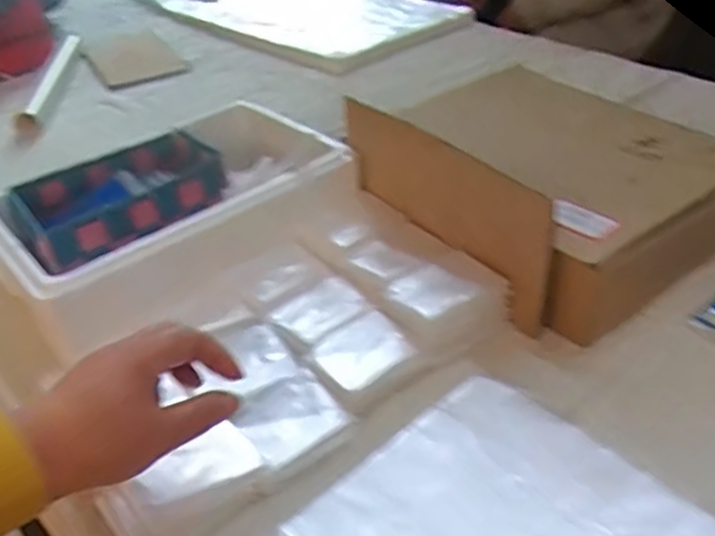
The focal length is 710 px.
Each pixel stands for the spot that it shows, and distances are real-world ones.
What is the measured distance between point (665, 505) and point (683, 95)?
23.63 inches

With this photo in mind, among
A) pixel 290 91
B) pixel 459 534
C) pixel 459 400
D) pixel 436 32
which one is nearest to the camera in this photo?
pixel 459 534

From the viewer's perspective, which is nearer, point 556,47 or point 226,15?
point 556,47

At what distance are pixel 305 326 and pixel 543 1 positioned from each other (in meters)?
1.033

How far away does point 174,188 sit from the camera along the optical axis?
2.199 feet

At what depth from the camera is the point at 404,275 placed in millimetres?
599

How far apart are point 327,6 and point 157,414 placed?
97.7 cm

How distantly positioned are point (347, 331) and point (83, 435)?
0.246 m

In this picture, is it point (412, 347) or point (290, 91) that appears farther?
point (290, 91)

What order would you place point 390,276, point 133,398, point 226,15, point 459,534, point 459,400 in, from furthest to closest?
point 226,15 > point 390,276 > point 459,400 > point 459,534 > point 133,398

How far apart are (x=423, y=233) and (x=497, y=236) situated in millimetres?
96

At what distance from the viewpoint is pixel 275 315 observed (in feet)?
1.962

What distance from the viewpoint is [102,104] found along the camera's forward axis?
999 millimetres

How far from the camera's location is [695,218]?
1.831 feet

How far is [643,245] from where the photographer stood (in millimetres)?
540

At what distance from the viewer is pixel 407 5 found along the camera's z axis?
1.209 meters

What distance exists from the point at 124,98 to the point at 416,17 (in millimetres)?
493

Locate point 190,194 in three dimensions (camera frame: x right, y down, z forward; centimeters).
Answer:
(-15.9, -6.9, 67.5)

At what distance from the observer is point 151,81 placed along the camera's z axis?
42.04 inches

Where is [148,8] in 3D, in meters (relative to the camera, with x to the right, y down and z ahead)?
(-0.382, -0.475, 1.300)

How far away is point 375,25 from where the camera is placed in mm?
1173

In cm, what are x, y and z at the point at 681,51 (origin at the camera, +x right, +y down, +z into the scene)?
(64.0, -42.8, 142.7)
